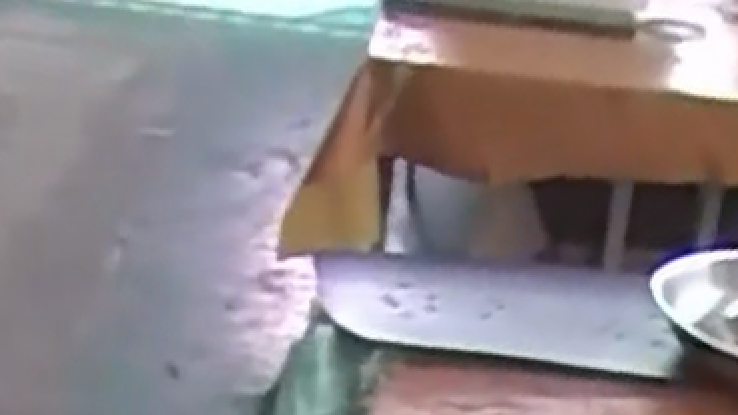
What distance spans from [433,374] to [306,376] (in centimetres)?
7.5

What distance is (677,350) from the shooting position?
0.97 metres

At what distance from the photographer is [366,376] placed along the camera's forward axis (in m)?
0.90

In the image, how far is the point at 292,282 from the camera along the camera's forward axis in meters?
2.72

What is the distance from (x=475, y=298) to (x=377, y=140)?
0.63 m

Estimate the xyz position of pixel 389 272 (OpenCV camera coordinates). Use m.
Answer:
(0.014, 0.044, 1.033)

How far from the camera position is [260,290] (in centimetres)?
276.0

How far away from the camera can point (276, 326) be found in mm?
2732

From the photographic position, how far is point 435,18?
5.811 ft

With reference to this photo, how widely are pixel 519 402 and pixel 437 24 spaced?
3.092ft

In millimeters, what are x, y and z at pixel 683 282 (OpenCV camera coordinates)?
(204, 48, 982)

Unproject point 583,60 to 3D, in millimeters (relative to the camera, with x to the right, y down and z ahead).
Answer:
(266, -182, 1898)

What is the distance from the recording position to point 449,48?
176.3 cm

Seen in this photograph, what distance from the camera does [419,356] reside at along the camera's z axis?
912mm

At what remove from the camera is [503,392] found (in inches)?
35.33
